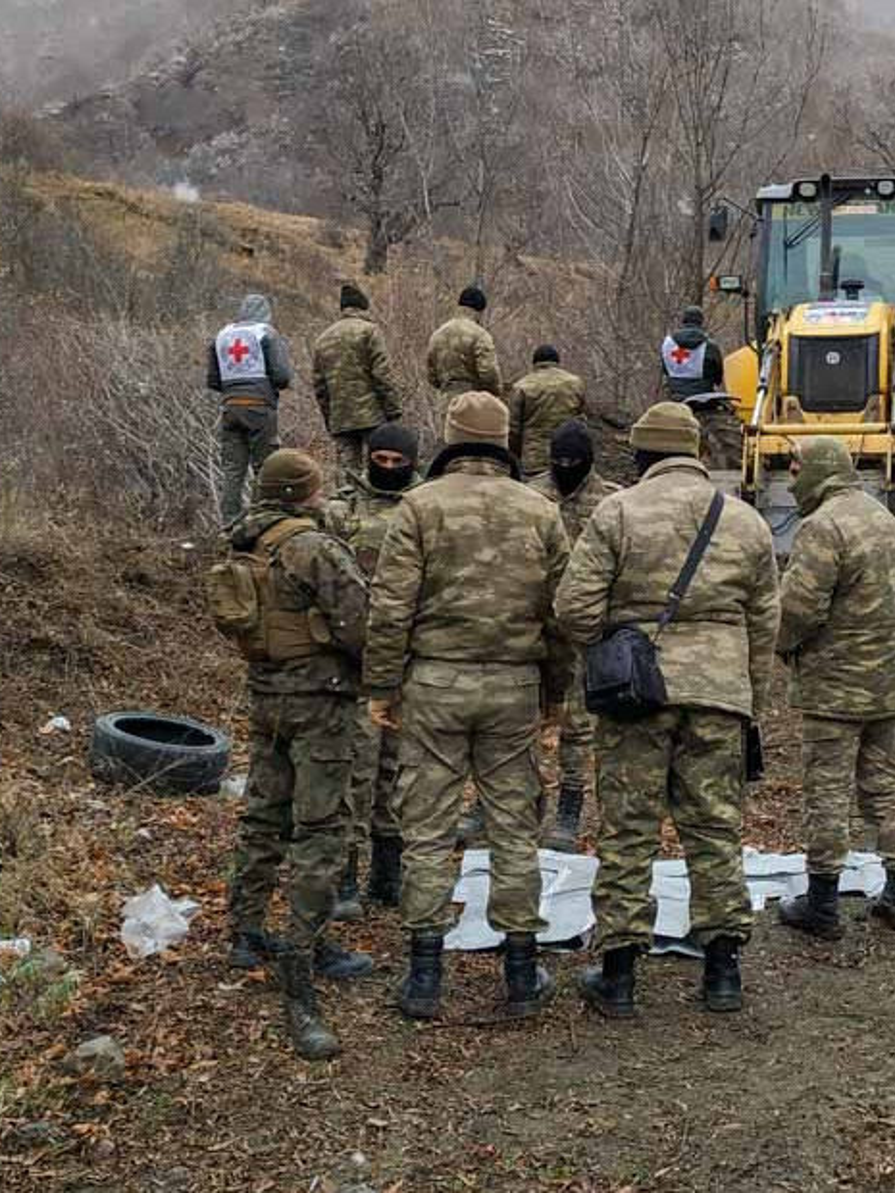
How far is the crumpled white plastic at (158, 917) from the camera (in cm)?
640.6
